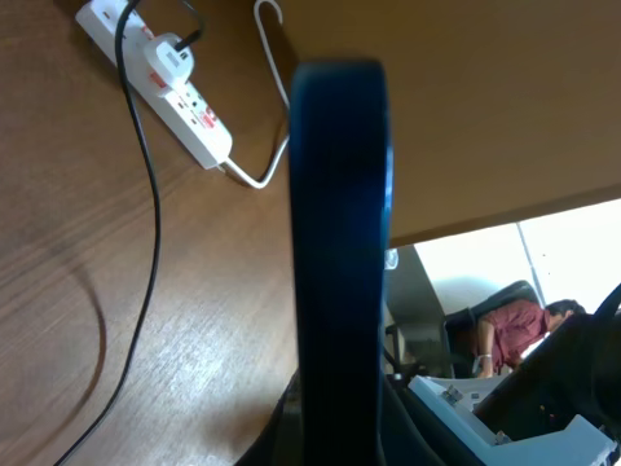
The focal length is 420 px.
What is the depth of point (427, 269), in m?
2.952
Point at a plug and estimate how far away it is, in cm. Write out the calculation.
Pixel: (168, 62)
Edge pixels: (163, 34), (177, 90)
Size in the image = √((177 − 163)² + (90 − 34)²) = 58 px
Actual size ≈ 5.9 cm
Depth = focal length × actual size ÷ size in the image = 420 × 5.9 ÷ 58 = 42.7 cm
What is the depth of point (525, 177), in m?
0.827
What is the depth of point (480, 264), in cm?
281.6
